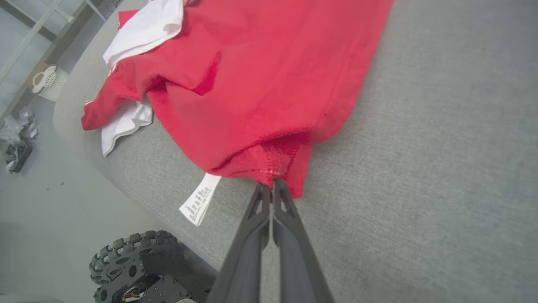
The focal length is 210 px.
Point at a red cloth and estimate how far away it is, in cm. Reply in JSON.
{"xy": [251, 82], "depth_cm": 18.1}
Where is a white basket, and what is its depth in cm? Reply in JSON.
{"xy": [55, 82], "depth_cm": 120.0}
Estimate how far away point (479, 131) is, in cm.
12.4
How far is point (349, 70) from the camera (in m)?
0.16
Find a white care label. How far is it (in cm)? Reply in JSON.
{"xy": [193, 208], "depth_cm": 20.4}
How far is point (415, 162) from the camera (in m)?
0.13
